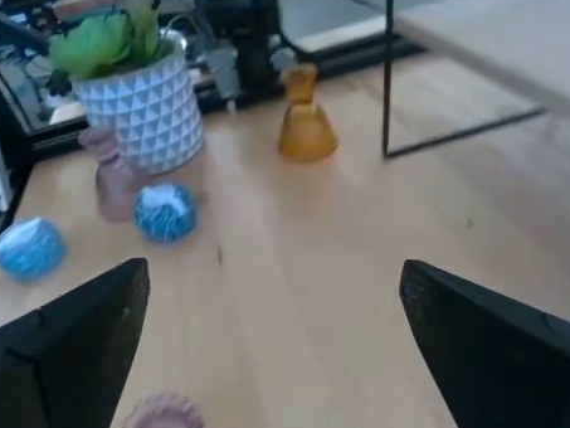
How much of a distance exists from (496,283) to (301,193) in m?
0.18

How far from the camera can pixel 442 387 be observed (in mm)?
94

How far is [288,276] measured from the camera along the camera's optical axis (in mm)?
339

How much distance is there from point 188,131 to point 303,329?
277 millimetres

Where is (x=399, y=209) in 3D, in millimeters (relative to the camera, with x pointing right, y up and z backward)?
(102, 4, -381)

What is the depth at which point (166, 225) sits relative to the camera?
375 mm

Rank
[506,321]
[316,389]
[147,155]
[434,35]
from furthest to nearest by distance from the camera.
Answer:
1. [147,155]
2. [434,35]
3. [316,389]
4. [506,321]

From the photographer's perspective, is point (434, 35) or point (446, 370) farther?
point (434, 35)

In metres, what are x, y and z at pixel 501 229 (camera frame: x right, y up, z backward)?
(0.173, -0.012, -0.349)

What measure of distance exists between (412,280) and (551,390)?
0.04 m

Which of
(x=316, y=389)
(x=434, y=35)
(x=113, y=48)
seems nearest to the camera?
(x=316, y=389)

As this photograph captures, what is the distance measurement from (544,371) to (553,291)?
0.905 ft

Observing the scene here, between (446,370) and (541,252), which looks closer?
(446,370)

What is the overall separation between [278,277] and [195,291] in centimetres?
7.1

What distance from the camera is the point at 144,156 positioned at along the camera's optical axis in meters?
0.45

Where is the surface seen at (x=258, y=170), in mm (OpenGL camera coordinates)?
(-31, 49, -456)

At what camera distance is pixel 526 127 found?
1.471 ft

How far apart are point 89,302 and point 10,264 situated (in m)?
0.36

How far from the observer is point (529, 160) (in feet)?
1.34

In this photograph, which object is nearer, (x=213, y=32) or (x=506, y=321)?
(x=506, y=321)

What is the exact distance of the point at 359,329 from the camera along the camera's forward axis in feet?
0.97

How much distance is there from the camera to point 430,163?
42.5cm

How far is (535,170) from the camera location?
397mm
